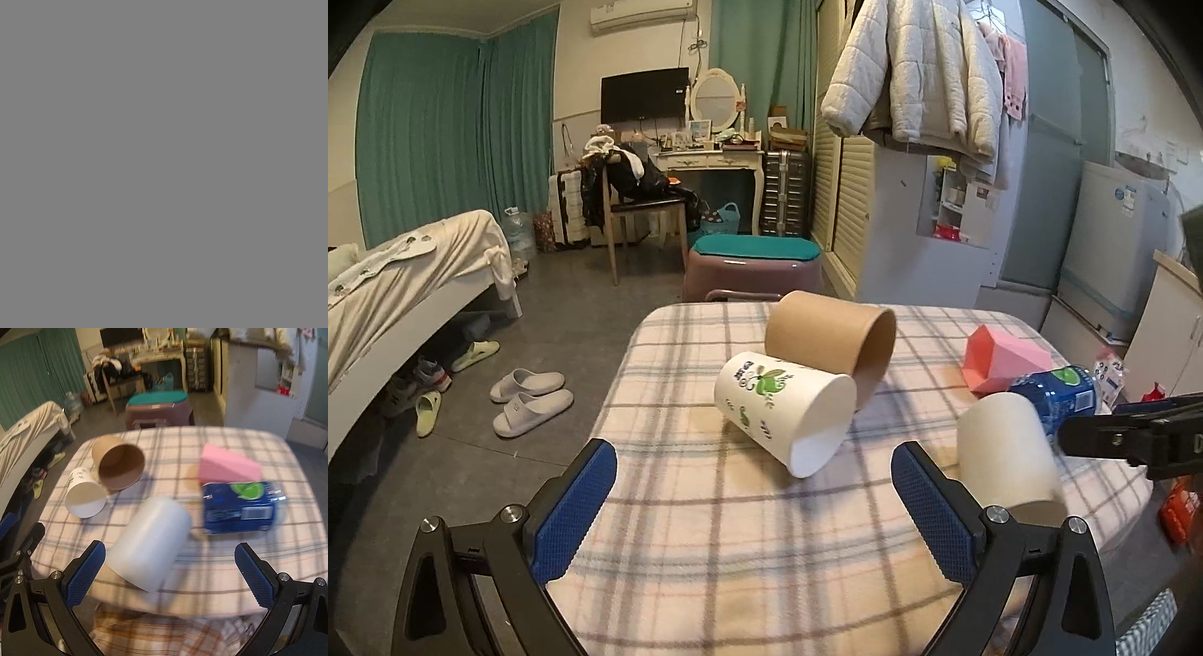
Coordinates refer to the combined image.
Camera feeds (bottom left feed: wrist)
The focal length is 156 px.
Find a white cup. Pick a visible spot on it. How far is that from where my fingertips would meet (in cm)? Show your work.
Where the fingertips would meet: at (172, 540), depth: about 12.9 cm
White cup: at (149, 546), depth: about 14.7 cm
Ahead = object depth - fingertip depth = 14.7 - 12.9 = 1.8 cm
Right of the fingertips: about -2.2 cm
Down from the fingertips: about 1.2 cm
Total distance = sqrt(ahead^2 + right^2 + down^2) = sqrt(1.8^2 + (-2.2)^2 + 1.2^2) = 3.1 cm
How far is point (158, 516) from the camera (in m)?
0.16
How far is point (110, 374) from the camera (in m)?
1.18
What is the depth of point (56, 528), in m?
0.24
